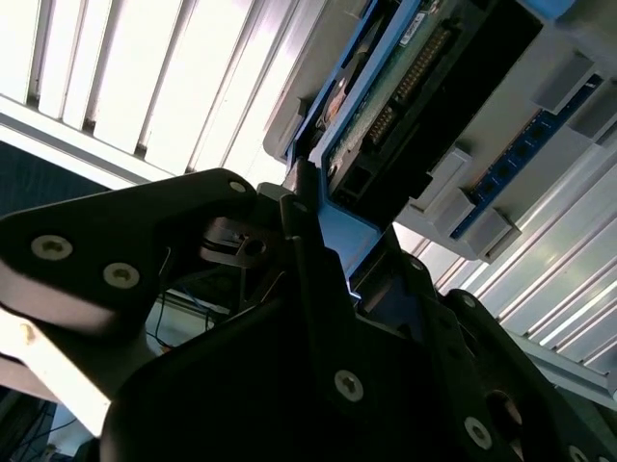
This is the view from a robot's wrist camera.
In this picture, how far from the camera is pixel (331, 207) in cm? Tell me briefly. Around 12.6 centimeters.
In this picture, how far from the camera is pixel (345, 170) in cm? Tell me briefly. Around 12.4 centimeters.
In this picture, how far from the camera is pixel (509, 145) in cm? Tell me briefly. Around 27.1 centimeters.
